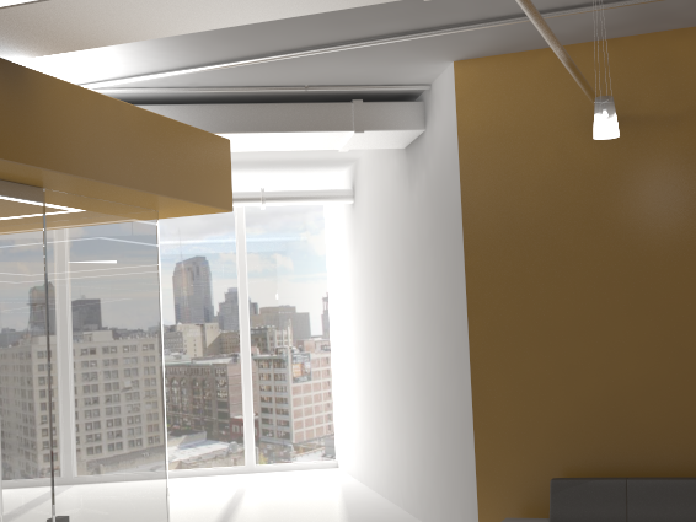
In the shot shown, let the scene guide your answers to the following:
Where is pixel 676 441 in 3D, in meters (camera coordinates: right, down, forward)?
(2.75, 1.51, 9.16)

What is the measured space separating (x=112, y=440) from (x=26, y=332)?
143cm

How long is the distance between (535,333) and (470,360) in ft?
2.08

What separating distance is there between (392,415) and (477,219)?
408 cm

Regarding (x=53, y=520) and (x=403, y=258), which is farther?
(x=403, y=258)

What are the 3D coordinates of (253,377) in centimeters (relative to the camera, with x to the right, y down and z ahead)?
(-152, 188, 1751)

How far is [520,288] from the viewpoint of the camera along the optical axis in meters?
9.69

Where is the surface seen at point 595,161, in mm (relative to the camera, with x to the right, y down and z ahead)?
(2144, -861, 9529)

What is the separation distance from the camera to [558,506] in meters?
9.02

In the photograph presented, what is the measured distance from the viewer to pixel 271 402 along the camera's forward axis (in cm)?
1751

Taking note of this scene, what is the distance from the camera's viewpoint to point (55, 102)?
25.7 feet

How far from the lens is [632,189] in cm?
941

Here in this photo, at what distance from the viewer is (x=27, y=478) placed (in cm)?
799

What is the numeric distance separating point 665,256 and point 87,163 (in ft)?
15.8

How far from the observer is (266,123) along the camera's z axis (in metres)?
10.9

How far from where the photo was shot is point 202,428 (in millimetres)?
17297

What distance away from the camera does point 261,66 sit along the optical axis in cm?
986

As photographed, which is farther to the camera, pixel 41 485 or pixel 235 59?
pixel 235 59

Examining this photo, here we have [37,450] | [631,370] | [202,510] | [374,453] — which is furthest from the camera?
[374,453]

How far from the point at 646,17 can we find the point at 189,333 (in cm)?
1027

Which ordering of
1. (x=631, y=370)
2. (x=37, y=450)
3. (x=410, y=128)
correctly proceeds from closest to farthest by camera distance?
(x=37, y=450) < (x=631, y=370) < (x=410, y=128)

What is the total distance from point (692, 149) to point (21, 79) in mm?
5448

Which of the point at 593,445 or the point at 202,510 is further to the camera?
the point at 202,510
